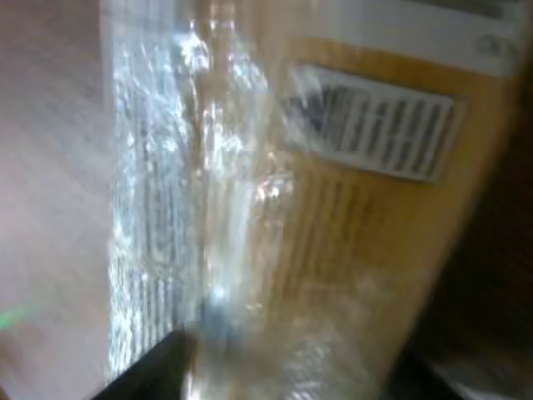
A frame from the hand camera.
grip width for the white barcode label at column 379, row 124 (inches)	0.5
